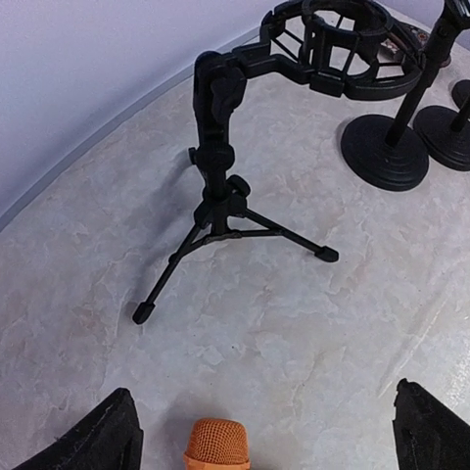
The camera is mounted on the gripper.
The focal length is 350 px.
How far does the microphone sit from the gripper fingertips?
149 mm
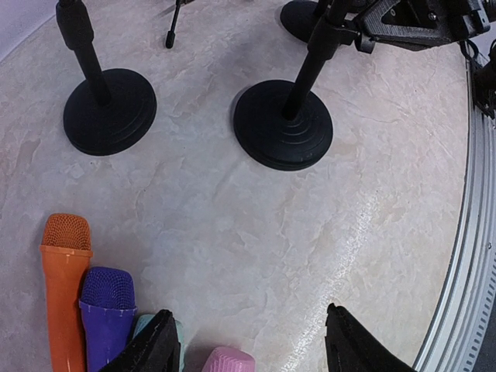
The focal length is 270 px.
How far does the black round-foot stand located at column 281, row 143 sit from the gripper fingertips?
208 mm
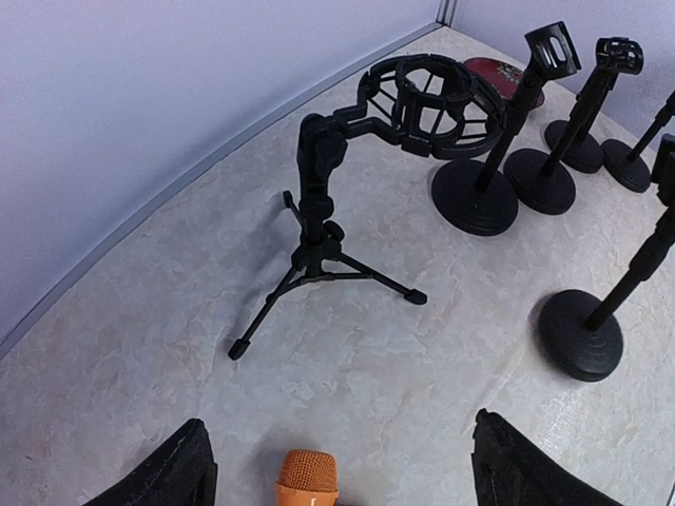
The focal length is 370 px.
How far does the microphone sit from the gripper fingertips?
181 mm
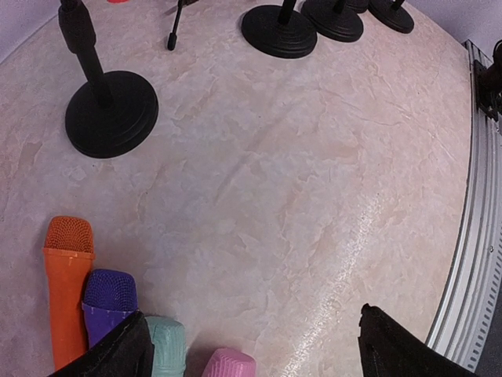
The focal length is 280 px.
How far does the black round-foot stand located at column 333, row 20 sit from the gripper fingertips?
449 mm
